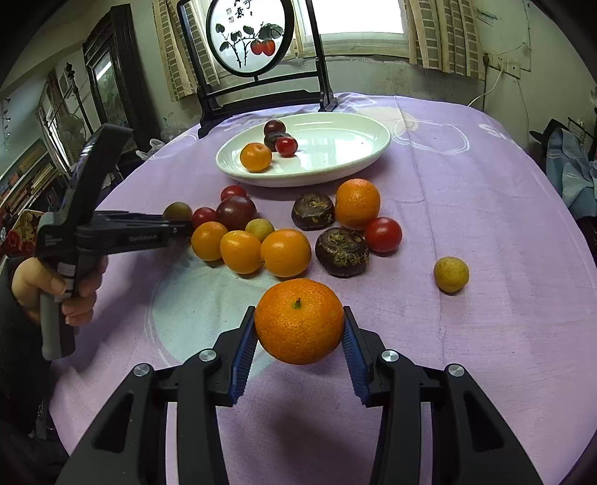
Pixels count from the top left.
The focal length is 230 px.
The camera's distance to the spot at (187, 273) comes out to 208 mm.
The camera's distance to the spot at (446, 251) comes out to 171 mm.
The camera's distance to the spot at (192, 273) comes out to 207 mm.
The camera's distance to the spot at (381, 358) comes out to 73 mm.
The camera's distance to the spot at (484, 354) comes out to 107 mm.
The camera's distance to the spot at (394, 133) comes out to 326 mm.
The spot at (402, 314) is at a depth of 147 mm.
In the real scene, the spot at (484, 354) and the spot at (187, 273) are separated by 261 mm, point to point.
